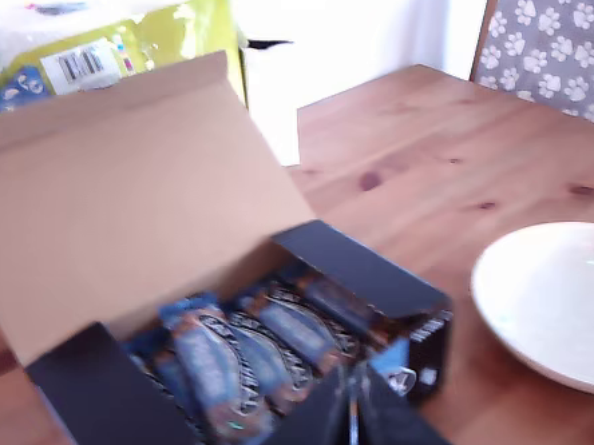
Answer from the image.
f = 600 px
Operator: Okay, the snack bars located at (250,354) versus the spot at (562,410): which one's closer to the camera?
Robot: snack bars located at (250,354)
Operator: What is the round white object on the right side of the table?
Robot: A plate
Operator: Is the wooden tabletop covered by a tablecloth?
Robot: No
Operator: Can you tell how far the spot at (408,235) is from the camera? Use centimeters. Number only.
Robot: 56.0
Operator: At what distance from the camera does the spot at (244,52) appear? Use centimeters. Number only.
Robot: 67.5
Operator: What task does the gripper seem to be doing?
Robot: Picking a wrapped bar from a box
